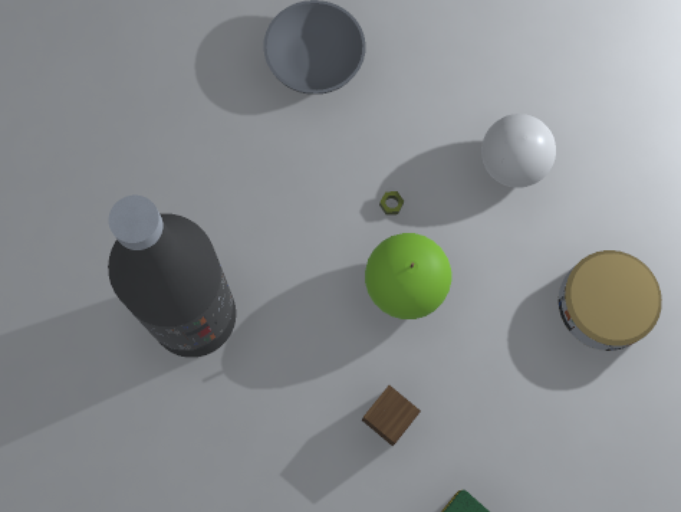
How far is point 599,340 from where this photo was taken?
867 mm

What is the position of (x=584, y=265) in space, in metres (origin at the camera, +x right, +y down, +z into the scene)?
(0.213, 0.008, 0.881)

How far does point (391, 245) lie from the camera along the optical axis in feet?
2.805

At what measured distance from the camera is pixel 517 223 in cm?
92.6

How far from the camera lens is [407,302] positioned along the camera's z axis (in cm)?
84.5

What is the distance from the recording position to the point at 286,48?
3.142 ft

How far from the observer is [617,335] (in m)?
0.866

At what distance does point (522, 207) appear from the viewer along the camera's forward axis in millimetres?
929

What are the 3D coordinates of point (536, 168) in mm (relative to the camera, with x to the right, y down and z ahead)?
(172, -76, 882)

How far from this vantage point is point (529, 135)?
2.874 ft

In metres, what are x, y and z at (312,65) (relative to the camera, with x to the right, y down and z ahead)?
(-0.027, -0.181, 0.956)

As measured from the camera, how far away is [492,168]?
35.28 inches

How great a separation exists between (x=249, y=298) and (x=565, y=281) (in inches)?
11.05
